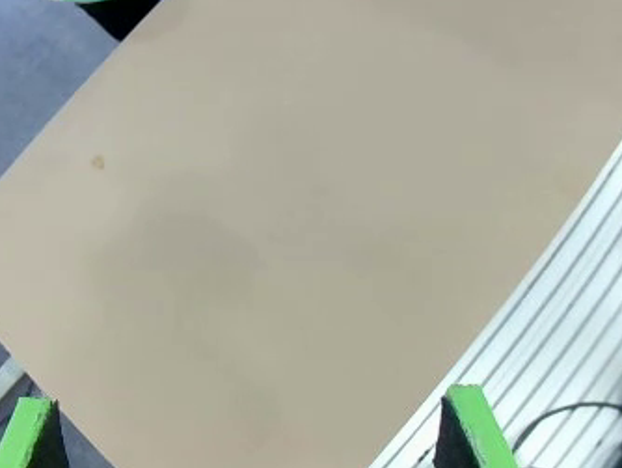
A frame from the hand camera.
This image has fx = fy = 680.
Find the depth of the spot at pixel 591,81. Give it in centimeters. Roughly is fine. 80 centimeters
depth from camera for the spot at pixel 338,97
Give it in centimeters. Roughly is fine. 83 centimeters
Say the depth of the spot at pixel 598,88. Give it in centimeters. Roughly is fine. 79 centimeters
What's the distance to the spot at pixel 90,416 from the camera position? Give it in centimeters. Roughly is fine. 77 centimeters
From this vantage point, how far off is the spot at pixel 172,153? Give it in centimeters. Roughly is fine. 83 centimeters
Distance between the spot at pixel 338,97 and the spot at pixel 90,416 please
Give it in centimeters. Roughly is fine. 49 centimeters
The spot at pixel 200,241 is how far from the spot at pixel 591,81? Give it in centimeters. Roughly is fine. 53 centimeters
